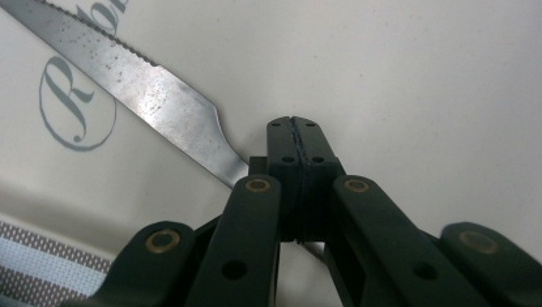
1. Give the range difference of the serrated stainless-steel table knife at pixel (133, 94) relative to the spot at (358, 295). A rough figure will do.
4 centimeters
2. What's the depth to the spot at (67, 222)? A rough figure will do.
10 centimeters
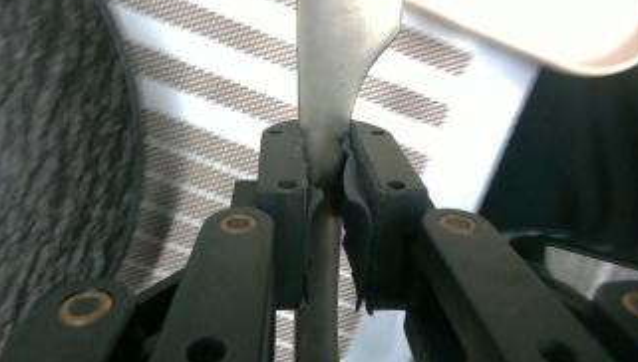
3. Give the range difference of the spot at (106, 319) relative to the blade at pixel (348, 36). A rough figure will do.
-4 centimeters
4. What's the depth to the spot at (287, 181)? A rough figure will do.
8 centimeters
